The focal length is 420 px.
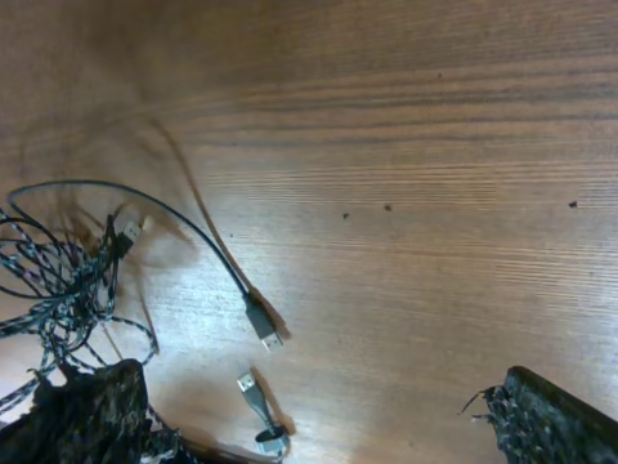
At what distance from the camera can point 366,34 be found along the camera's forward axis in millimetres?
219

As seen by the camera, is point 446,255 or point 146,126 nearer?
point 446,255

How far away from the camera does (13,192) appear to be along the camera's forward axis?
412mm

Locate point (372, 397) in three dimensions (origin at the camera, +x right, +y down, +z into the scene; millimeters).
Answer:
(49, 126, 317)

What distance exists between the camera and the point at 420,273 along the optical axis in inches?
10.20

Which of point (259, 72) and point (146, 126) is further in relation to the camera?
point (146, 126)

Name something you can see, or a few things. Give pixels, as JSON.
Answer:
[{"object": "black cable", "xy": [229, 270]}]

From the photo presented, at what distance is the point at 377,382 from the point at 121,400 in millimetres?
253

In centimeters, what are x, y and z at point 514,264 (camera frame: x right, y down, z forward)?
(11.7, 1.9, 23.2)

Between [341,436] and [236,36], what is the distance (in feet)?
1.025

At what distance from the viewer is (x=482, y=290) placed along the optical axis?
9.69 inches

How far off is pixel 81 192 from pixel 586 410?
0.392 m

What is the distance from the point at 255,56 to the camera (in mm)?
251

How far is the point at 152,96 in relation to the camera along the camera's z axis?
29.5 centimetres

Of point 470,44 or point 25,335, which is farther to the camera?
point 25,335

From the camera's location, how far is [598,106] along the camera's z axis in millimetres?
187

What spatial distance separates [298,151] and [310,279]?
0.299 ft

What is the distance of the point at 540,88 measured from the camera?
194mm
